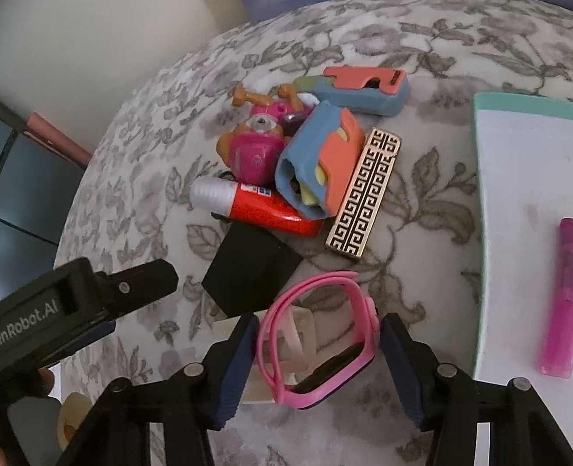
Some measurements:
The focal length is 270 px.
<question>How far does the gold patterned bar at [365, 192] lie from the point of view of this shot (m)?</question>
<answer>0.139 meters</answer>
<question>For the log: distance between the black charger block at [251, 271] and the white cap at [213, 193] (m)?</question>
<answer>0.046 meters</answer>
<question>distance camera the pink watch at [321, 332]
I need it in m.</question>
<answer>0.140 meters</answer>
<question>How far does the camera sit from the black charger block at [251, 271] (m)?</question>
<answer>0.143 meters</answer>
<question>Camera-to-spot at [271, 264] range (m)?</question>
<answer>0.140 meters</answer>
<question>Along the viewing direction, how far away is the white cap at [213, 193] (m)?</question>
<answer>0.138 meters</answer>
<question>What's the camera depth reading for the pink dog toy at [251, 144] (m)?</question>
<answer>0.135 meters</answer>
